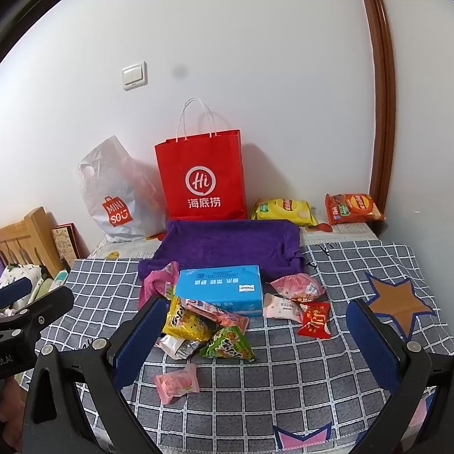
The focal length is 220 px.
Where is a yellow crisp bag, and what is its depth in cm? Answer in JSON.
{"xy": [297, 212], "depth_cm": 62.7}
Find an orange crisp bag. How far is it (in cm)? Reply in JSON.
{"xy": [342, 207], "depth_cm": 63.7}
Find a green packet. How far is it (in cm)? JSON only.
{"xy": [229, 342], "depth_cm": 27.7}
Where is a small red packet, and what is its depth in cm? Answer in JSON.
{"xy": [314, 319], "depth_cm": 33.4}
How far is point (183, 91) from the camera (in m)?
0.510
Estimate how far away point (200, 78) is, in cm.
49.4
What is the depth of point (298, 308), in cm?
37.2
